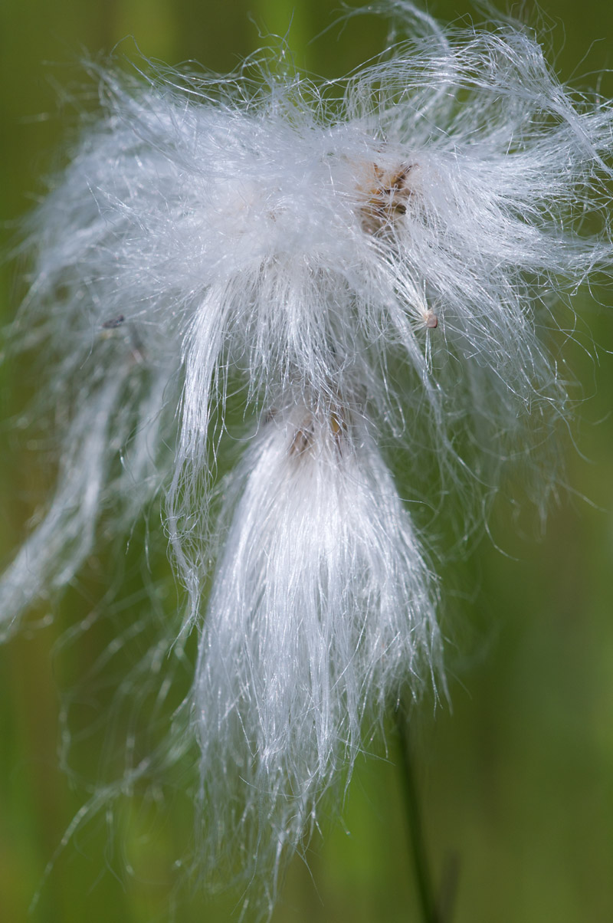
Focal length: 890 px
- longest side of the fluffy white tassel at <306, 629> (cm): 4
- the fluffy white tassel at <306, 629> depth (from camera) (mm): 73
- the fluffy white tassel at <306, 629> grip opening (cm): 2
